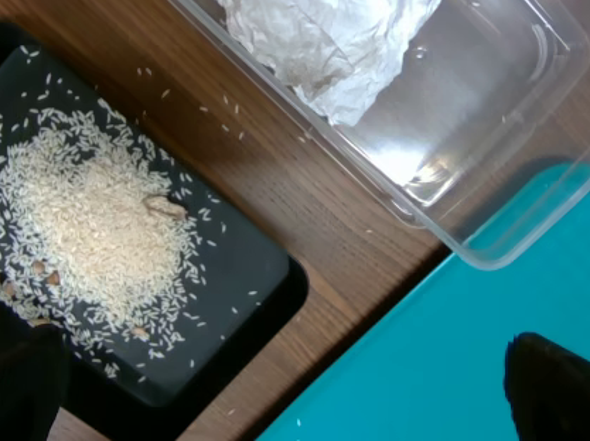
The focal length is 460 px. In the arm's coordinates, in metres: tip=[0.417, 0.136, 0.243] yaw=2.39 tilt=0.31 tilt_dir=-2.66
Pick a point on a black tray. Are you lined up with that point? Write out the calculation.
Black tray: at (135, 407)
Going straight down, the gripper lands at: (252, 177)
Error right in the image ≈ -0.093 m
Error up in the image ≈ -0.186 m
Image right, in the arm's axes = (cos(yaw), sin(yaw)) = (cos(2.39), sin(2.39)) = (-0.731, 0.683)
Image up, in the arm's axes = (-sin(yaw), cos(yaw)) = (-0.683, -0.731)
Move = error right * image right + error up * image up = -0.093 * (-0.731, 0.683) + (-0.186) * (-0.683, -0.731) = (0.195, 0.072) m
Target = tip + move = (0.417, 0.136) + (0.195, 0.072) = (0.612, 0.208) m
Distance to move = sqrt(0.195^2 + 0.072^2) = 0.208 m
Lined up (within 0.02 m)? 0.208 >= 0.02, so no
